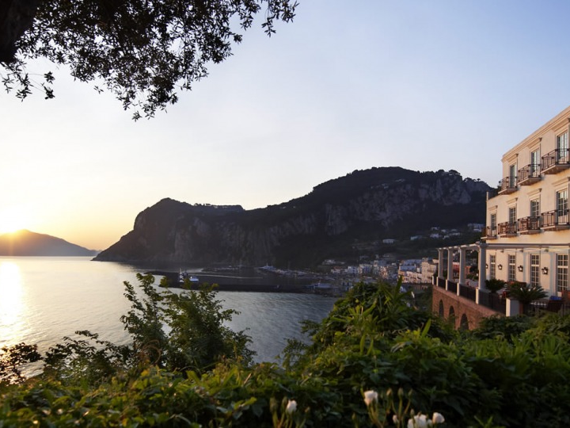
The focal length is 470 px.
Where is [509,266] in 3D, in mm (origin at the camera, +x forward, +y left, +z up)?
(28895, -13191, -3122)

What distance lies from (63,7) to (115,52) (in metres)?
1.09

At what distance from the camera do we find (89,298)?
59317 mm

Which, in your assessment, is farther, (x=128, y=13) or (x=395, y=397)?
(x=128, y=13)

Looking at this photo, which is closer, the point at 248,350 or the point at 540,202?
the point at 248,350

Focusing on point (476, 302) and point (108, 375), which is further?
point (476, 302)

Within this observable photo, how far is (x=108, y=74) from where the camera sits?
7.27m

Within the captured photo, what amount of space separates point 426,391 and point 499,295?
828 inches

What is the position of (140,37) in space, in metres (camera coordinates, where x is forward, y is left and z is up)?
(6.45, 2.04, 2.47)

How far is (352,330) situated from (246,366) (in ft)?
3.71

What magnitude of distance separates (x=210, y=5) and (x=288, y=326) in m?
39.9

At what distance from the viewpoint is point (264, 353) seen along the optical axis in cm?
3132

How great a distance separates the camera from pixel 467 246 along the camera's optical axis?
2400cm

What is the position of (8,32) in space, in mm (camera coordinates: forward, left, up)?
(3449, 2122, 1391)

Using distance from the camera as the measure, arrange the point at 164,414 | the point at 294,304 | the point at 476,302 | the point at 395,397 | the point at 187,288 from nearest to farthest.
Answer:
the point at 164,414, the point at 395,397, the point at 187,288, the point at 476,302, the point at 294,304

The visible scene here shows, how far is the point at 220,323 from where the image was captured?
9.64m

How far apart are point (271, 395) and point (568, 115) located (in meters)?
24.6

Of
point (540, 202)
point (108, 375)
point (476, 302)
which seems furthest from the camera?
point (540, 202)

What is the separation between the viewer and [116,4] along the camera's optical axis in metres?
5.70

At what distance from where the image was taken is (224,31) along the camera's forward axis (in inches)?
282

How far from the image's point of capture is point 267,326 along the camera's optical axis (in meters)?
43.2

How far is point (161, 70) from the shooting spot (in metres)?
7.28

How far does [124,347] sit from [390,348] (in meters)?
6.39
